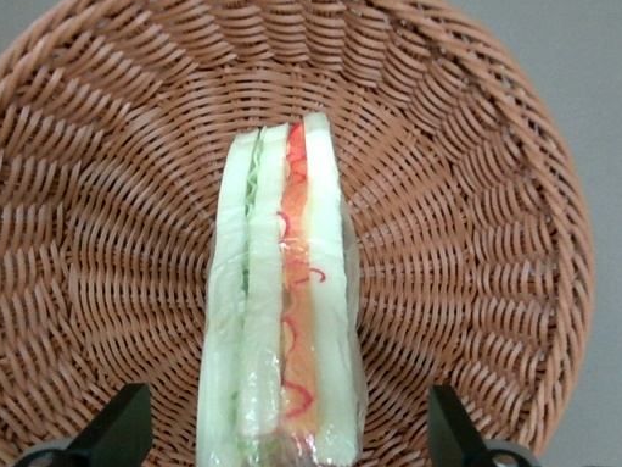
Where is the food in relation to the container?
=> The wrapped sandwich is in the wicker basket.
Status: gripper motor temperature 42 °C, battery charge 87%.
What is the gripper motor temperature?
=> 42 °C
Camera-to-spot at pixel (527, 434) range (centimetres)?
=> 20.1 cm
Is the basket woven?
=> Yes, it is.
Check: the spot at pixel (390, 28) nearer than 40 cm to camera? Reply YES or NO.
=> YES
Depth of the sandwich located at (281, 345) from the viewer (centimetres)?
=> 14.9 cm
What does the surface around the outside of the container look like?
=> A plain grey surface.
